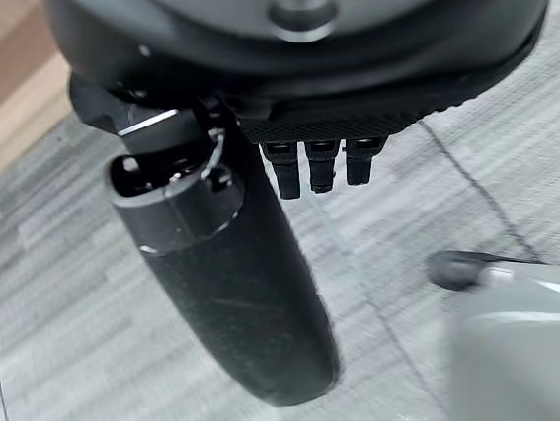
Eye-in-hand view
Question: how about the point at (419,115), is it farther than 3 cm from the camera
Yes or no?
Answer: Yes

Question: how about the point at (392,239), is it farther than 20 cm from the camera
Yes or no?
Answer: Yes

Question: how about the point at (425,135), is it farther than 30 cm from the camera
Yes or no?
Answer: Yes

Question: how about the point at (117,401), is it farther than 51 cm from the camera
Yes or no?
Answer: Yes

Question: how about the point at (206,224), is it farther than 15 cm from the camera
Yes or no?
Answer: No

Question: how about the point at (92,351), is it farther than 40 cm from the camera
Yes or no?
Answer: Yes

